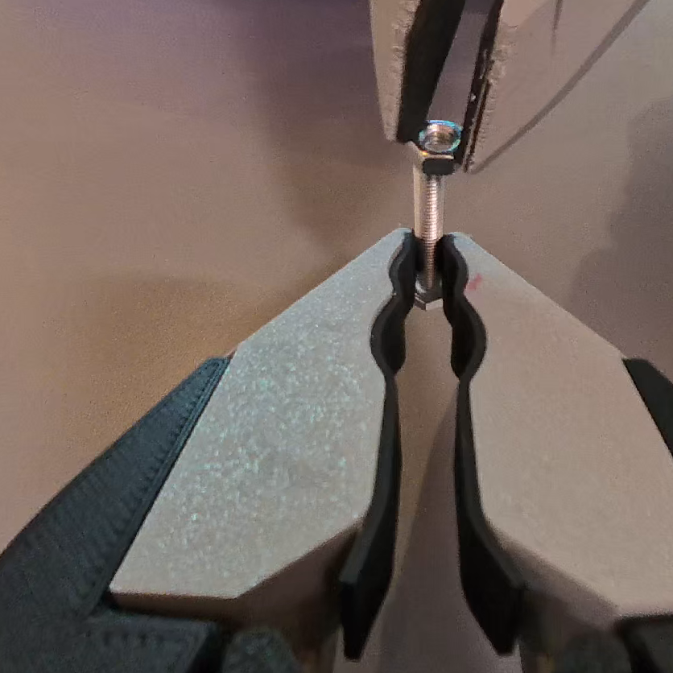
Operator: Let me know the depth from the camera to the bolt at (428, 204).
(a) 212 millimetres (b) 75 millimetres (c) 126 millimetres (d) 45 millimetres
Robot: c
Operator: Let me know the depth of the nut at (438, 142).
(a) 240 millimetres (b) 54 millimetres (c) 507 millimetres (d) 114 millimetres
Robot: d
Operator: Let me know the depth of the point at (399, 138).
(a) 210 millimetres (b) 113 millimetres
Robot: b
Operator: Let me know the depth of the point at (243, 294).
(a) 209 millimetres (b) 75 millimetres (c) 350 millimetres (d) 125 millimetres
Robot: a
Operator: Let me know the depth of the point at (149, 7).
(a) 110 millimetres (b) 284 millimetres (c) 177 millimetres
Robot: b
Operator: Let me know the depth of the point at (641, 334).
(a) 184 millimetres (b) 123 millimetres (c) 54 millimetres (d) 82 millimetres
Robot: a
